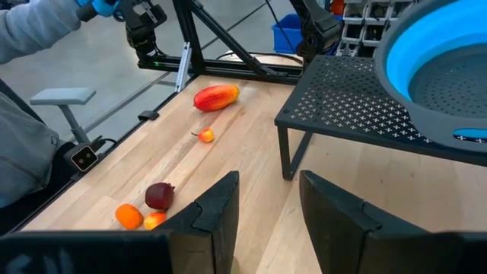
Question: How wide does the dark red fruit measure, in millimetres? Format: JSON
Answer: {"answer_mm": 46}

Question: From where this photo was taken, how far away is the black perforated-metal rack at (340, 106), in millimetres? Format: JSON
Answer: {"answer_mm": 376}

